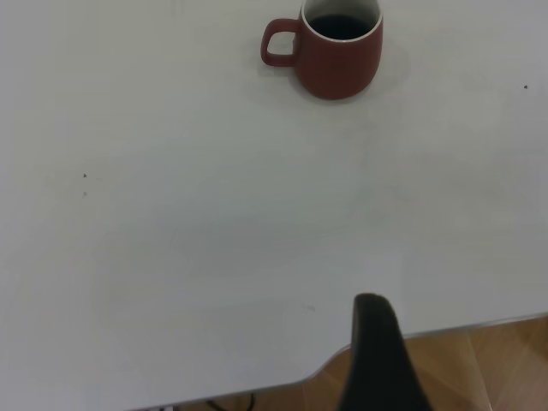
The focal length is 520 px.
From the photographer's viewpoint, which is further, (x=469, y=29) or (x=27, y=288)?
(x=469, y=29)

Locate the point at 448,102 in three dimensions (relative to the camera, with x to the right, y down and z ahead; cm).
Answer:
(15.2, -9.9, 47.5)

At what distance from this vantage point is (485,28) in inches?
20.04

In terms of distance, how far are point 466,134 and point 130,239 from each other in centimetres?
29.8

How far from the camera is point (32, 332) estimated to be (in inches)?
15.11

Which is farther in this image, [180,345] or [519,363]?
[519,363]

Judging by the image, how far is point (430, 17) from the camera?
516 mm

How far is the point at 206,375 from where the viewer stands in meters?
0.37

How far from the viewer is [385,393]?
0.278 ft

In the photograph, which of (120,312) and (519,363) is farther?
(519,363)

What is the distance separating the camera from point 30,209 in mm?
425

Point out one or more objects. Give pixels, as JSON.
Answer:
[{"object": "red cup", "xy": [342, 56]}]

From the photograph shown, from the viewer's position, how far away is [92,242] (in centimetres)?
41.4

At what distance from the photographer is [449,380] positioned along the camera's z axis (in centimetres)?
112.7

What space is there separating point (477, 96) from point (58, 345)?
40.4 centimetres

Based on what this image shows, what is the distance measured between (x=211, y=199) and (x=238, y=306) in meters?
0.09

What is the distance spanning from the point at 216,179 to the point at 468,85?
0.25 metres

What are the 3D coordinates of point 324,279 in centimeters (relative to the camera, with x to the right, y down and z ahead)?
(3.4, 5.2, 40.4)
